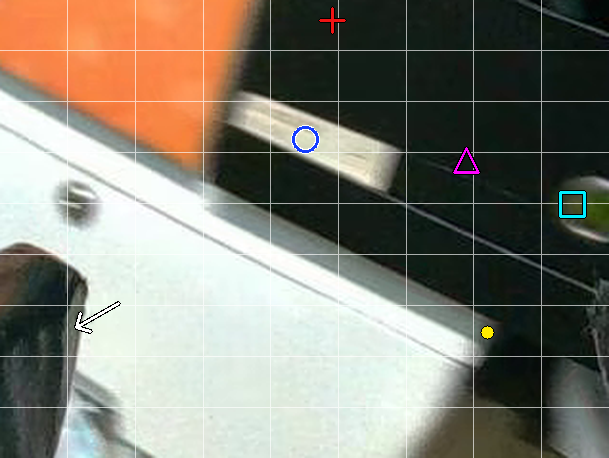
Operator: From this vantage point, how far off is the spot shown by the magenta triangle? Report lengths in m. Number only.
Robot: 0.311
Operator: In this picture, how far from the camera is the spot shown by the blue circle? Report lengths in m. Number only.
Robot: 0.338
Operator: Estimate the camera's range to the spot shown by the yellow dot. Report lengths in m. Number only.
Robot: 0.346
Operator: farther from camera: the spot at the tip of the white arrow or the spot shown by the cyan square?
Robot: spot shown by the cyan square
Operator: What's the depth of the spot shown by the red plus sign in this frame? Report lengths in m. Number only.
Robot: 0.315
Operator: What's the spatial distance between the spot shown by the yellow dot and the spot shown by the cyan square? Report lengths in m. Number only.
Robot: 0.075
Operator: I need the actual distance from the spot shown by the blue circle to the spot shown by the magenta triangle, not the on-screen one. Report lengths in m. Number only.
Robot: 0.070
